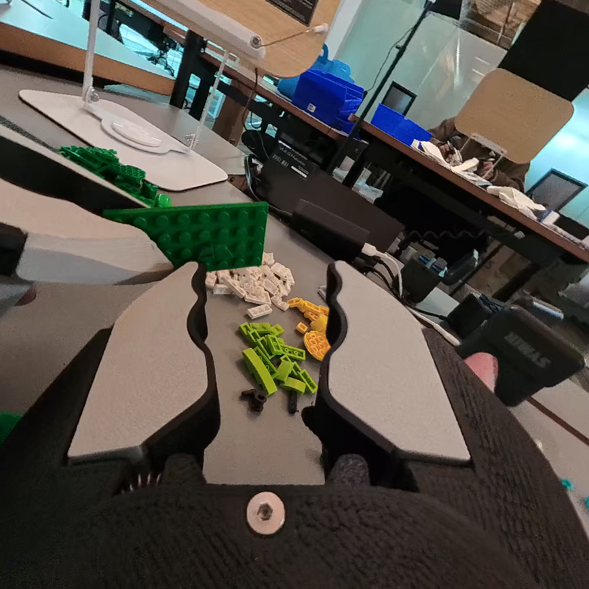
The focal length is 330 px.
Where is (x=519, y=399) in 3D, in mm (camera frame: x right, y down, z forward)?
(220, 103, 351)

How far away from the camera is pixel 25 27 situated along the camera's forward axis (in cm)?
39.9

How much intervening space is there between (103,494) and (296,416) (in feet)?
0.537

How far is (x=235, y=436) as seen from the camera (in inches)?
6.97

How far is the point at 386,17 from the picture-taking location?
320.2 cm

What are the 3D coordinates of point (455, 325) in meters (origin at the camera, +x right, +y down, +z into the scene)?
(0.207, 0.039, 0.454)

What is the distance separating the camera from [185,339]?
8.6 centimetres

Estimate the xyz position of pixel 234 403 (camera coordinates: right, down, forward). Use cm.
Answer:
(-3.6, 6.3, 19.2)

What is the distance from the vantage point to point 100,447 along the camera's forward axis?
2.39 inches

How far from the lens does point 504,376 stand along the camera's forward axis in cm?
35.2

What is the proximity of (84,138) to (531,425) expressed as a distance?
0.561 meters

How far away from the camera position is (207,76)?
1863 mm

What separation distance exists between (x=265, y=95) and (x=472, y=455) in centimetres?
192.6

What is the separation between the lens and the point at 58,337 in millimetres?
164

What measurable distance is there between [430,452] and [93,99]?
51.8cm

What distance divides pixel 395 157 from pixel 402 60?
242.4 centimetres

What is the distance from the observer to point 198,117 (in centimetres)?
217.7
